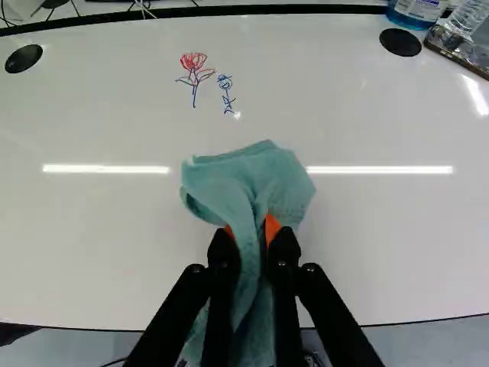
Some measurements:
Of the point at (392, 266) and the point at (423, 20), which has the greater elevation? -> The point at (423, 20).
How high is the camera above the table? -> Roughly 10.4 inches.
